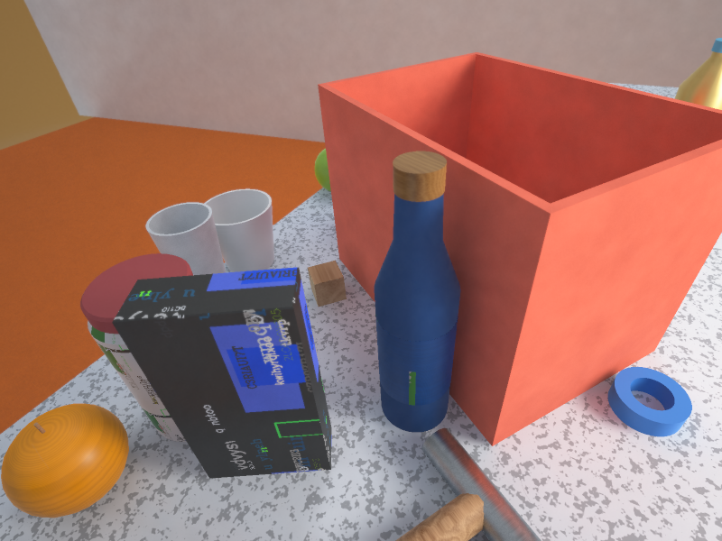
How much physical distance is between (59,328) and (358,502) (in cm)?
195.2

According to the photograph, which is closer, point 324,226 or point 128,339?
point 128,339

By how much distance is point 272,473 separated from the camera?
33.2 cm

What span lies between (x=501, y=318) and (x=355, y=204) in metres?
0.217

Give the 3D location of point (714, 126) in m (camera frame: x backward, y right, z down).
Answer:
(-0.293, 0.249, -0.102)

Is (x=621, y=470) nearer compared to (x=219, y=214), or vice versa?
(x=621, y=470)

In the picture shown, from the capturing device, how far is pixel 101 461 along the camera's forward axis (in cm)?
30.0

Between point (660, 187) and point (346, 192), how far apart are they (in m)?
0.284

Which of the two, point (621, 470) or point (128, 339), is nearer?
point (128, 339)

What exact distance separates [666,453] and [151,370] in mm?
382

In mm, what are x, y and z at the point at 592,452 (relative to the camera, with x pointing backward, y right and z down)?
(-330, 184, 145)

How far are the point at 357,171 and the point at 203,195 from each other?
8.233ft

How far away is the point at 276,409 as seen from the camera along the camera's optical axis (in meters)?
0.278

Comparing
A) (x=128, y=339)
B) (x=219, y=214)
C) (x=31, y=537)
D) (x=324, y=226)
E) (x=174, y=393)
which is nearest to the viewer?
(x=128, y=339)

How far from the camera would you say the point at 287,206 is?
8.137ft

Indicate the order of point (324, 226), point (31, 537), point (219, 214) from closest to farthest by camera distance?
point (31, 537) → point (219, 214) → point (324, 226)

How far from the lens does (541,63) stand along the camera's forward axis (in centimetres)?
233.1

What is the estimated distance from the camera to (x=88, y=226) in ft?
8.020

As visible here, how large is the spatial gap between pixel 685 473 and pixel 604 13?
2.496 meters

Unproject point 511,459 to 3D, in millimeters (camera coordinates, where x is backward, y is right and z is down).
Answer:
(-330, 119, 150)

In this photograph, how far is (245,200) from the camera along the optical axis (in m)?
0.549

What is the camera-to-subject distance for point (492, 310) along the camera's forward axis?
0.274m

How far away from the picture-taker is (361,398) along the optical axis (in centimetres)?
38.3
